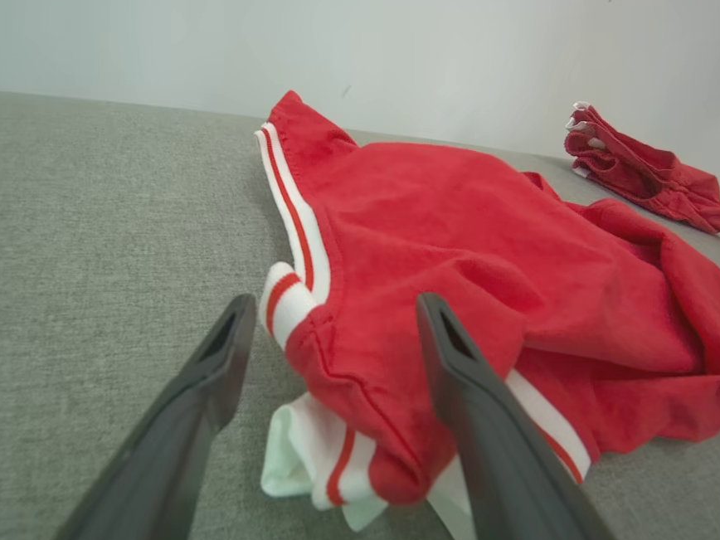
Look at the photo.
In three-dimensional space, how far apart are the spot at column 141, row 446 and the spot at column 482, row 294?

Approximately 4.0 in.

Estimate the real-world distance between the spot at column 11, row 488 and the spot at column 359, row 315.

Approximately 4.1 in.

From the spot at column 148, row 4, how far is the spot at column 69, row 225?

Approximately 13.6 in.

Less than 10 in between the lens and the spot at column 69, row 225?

Yes.

